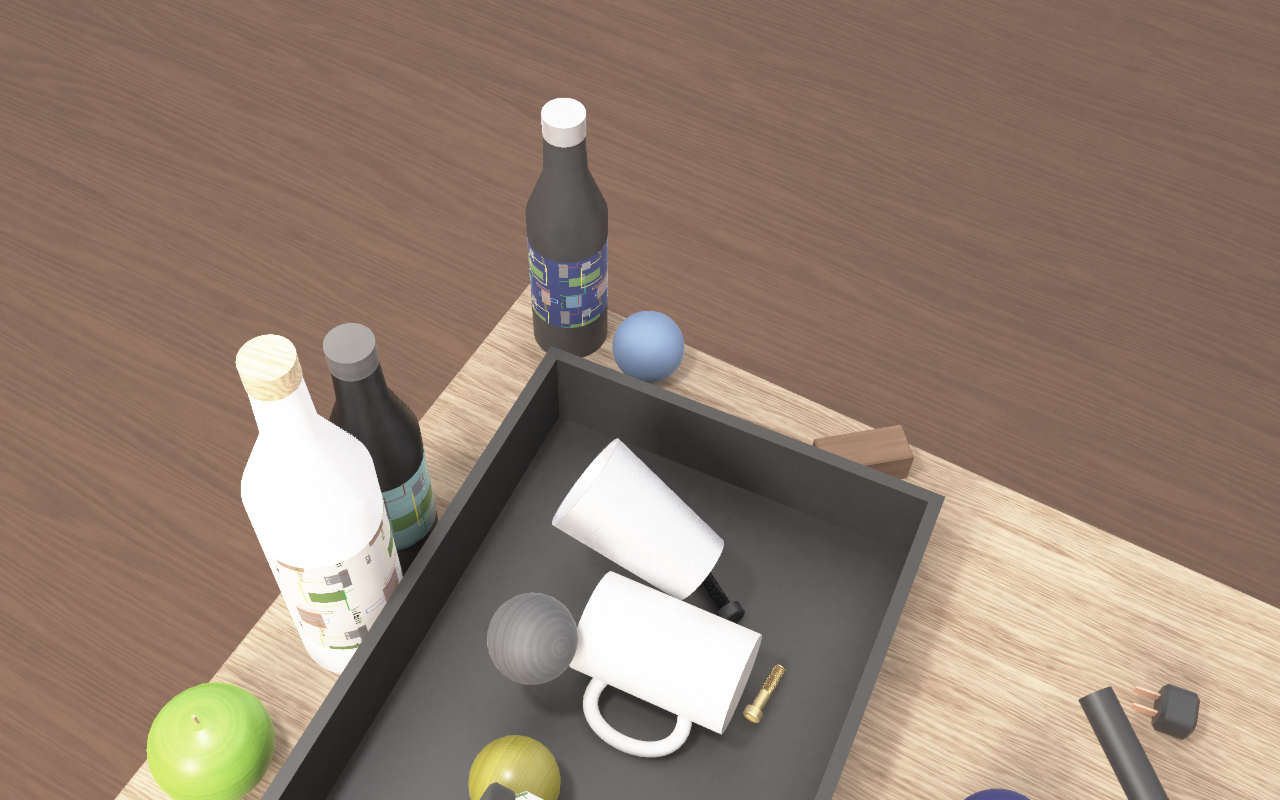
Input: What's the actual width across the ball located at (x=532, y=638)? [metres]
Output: 0.055 m
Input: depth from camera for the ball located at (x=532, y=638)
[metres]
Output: 0.784 m
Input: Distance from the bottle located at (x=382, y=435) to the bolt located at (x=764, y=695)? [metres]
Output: 0.304 m
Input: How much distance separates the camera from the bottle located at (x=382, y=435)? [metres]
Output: 0.794 m
